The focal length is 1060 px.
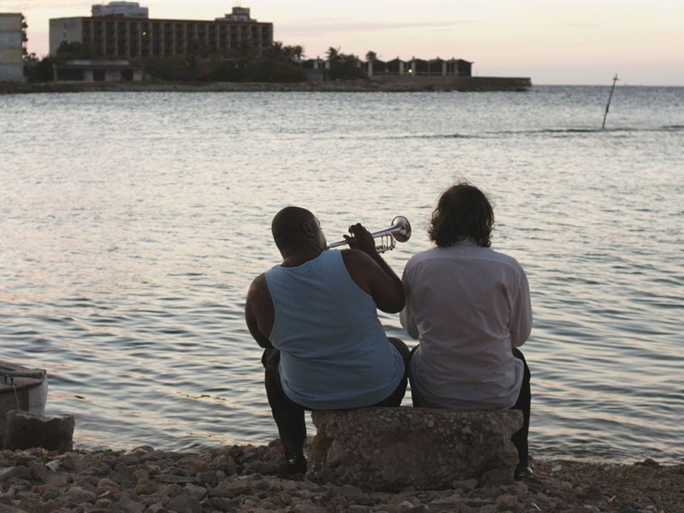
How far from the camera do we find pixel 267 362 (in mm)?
5113

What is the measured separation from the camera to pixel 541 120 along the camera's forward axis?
231 ft

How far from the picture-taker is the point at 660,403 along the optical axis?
8.43 metres

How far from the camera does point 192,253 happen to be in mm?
15775

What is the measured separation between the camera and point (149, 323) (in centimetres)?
1108

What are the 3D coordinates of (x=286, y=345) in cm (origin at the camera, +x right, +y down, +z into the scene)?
(-25, 40, 479)

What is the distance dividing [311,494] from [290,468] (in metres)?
0.59

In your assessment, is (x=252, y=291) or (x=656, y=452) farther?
(x=656, y=452)

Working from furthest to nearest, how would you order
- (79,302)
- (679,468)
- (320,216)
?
(320,216) → (79,302) → (679,468)

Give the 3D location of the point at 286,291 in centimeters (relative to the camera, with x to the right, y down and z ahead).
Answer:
(-24, 16, 470)

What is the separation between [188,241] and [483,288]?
12660 millimetres

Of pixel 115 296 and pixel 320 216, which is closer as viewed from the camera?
pixel 115 296

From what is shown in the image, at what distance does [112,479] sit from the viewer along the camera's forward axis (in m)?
4.98

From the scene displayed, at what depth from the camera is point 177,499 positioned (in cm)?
438

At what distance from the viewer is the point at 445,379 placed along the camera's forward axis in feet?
15.9

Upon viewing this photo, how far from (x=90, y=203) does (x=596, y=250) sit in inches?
443

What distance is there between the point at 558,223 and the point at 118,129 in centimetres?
3651

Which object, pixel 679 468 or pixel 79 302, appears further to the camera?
pixel 79 302

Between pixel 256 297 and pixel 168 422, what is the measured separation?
11.3 feet

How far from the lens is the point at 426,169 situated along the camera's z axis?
3260 cm

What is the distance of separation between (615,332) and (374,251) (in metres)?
6.57

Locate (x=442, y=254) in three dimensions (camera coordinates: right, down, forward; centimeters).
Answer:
(45, -1, 476)

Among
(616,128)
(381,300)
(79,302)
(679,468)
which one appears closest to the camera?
(381,300)
